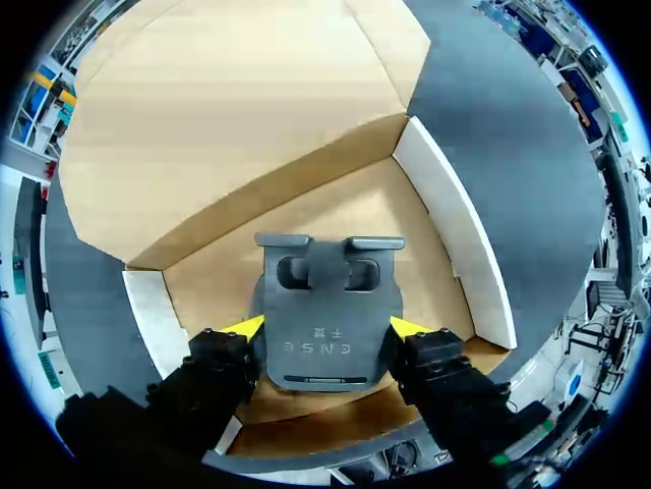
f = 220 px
<question>Please report the distance between the lens and the phone stand @ x=323, y=295. Reply in plain English.</question>
<answer>About 94 millimeters from the camera.</answer>
<question>Find the distance between pixel x=336, y=280 and the camera. Reply in plain English.</question>
<answer>Estimated at 94 millimeters.</answer>
<question>Range to pixel x=398, y=203? Reply in plain English.</question>
<answer>The camera is 123 millimeters from pixel x=398, y=203.</answer>
